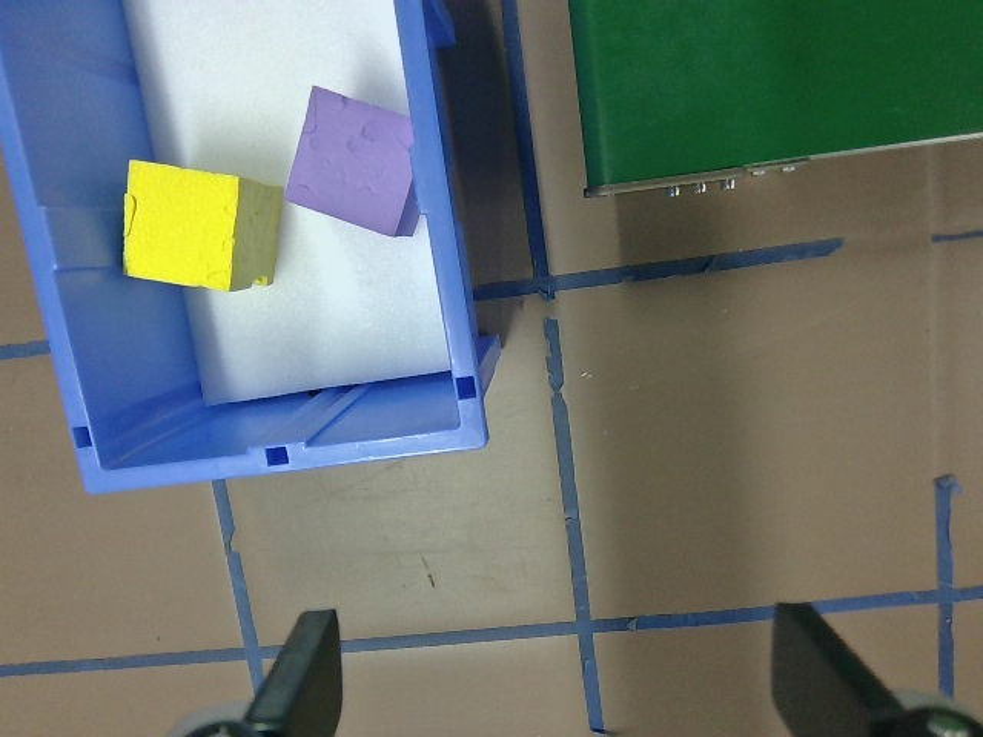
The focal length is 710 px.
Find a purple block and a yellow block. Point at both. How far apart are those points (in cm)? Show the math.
Purple block: pixel (355, 155), depth: about 35.7 cm
Yellow block: pixel (198, 226), depth: about 36.7 cm
Offset in the image plane: about 8.9 cm
Depth offset = 36.7 - 35.7 = 1.0 cm
Straight-line distance = sqrt(offset in the image plane^2 + depth offset^2) = sqrt(8.9^2 + 1.0^2) = 9.0 cm
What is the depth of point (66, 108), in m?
0.354
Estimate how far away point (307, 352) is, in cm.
43.5
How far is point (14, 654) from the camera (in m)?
0.533
